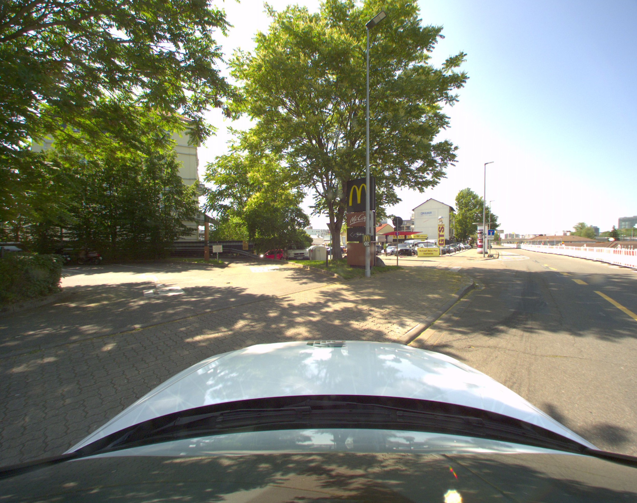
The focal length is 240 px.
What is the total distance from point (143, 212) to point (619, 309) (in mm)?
21512

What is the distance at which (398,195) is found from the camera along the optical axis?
15378 mm

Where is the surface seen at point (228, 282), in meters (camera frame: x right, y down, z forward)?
(-3.47, 1.18, 8.77)

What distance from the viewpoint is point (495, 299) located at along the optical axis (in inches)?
265

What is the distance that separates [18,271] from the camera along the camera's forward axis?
16.6 ft

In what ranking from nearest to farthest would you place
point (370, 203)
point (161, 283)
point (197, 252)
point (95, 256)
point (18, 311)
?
point (18, 311) → point (161, 283) → point (370, 203) → point (95, 256) → point (197, 252)

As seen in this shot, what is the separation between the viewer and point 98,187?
604 centimetres

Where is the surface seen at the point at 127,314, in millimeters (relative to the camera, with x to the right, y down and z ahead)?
(-3706, 1208, 4514)

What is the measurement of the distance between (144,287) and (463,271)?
14.5 metres

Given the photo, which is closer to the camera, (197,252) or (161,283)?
(161,283)

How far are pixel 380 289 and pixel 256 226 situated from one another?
609 inches

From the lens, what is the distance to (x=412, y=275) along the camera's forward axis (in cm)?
1060

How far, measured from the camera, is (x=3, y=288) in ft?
15.8

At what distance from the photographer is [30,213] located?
24.3 ft

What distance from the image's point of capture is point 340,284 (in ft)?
26.9

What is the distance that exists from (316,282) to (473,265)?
45.4 ft

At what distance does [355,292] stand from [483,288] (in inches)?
199

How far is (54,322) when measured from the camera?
160 inches

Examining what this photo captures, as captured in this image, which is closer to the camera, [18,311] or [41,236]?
[18,311]

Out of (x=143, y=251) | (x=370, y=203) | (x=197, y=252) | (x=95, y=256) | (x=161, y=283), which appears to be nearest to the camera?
(x=161, y=283)

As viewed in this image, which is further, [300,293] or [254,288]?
[254,288]

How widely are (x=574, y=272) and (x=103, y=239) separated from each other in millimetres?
28008

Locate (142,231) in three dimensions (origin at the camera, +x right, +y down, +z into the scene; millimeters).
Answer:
(-12770, -1302, 16883)
